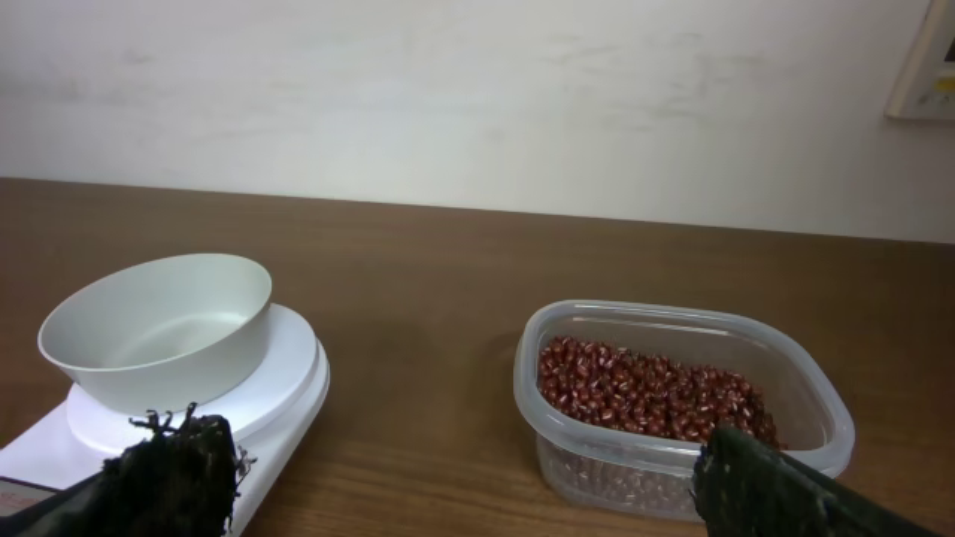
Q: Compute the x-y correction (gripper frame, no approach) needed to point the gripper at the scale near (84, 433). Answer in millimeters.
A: 215 millimeters to the left / 122 millimeters down
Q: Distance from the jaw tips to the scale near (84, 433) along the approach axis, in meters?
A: 0.129 meters
